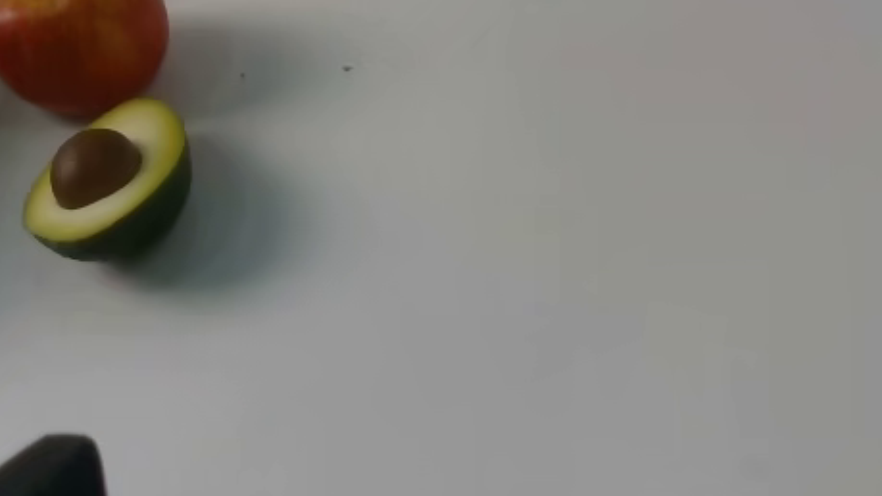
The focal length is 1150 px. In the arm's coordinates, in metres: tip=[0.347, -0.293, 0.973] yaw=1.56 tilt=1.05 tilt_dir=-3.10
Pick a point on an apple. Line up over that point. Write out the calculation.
Apple: at (70, 18)
Going straight down, the gripper lands: below the picture
Offset right in the picture ≈ -0.211 m
Offset up in the picture ≈ 0.302 m
Picture right, in the arm's axes = (cos(yaw), sin(yaw)) = (cos(1.56), sin(1.56)) = (0.011, 1.000)
Picture up, in the arm's axes = (-sin(yaw), cos(yaw)) = (-1.000, 0.011)
Move = offset right * picture right + offset up * picture up = -0.211 * (0.011, 1.000) + 0.302 * (-1.000, 0.011) = (-0.304, -0.208) m
Goal = tip + move = (0.347, -0.293) + (-0.304, -0.208) = (0.043, -0.501) m
Distance to move = sqrt((-0.304)^2 + (-0.208)^2) = 0.368 m
Lined up to begin with (within 0.02 m)? 0.368 >= 0.02, so no
